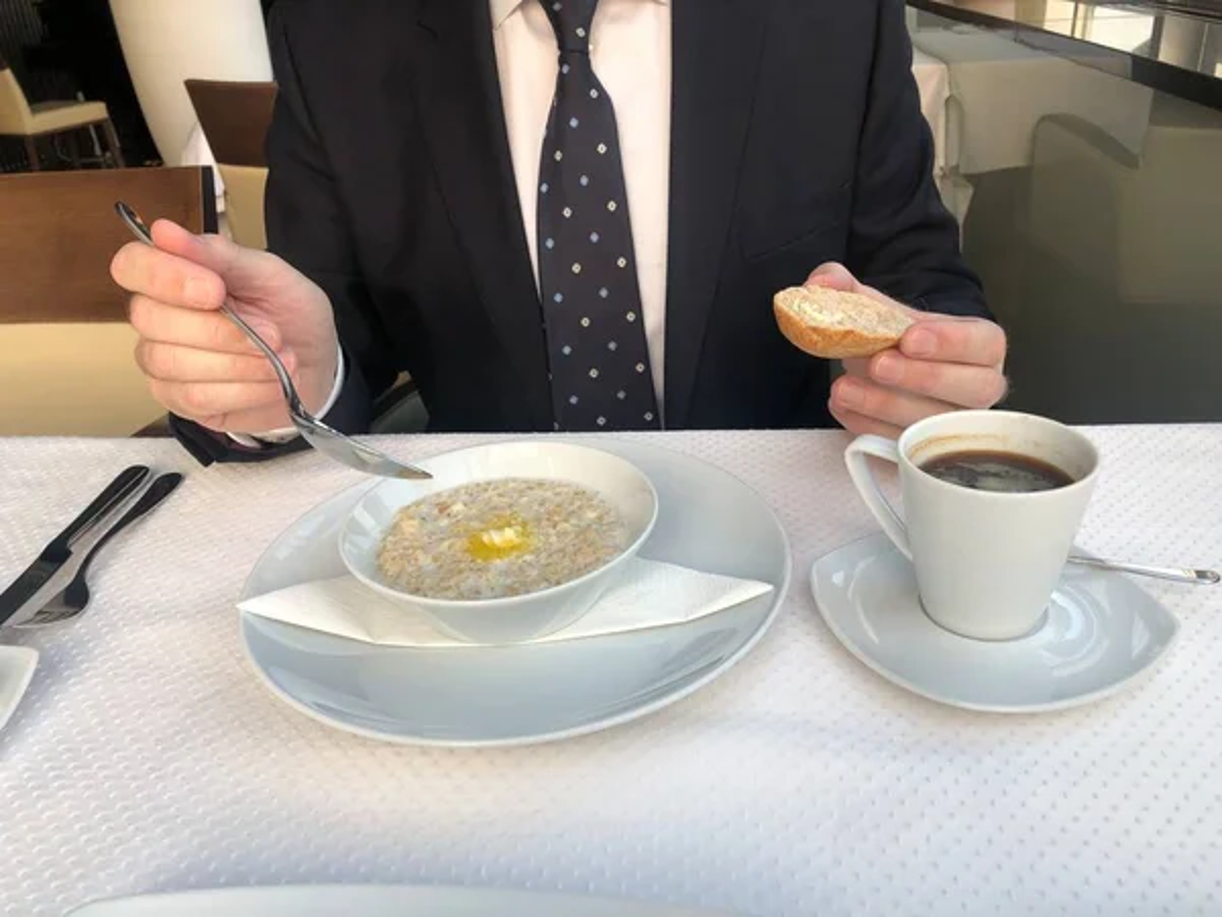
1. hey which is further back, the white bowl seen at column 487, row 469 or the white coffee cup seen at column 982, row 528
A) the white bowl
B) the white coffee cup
A
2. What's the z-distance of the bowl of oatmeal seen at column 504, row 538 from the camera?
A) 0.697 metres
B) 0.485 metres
A
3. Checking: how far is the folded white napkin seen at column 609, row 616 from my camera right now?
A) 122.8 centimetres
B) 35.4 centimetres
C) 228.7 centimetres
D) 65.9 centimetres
D
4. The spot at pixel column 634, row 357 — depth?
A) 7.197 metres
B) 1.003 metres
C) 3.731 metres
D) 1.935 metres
B
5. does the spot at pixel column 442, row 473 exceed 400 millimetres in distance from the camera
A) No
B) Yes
B
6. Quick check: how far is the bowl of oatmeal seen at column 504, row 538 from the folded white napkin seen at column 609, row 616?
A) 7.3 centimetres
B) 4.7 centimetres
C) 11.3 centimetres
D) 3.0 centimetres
A
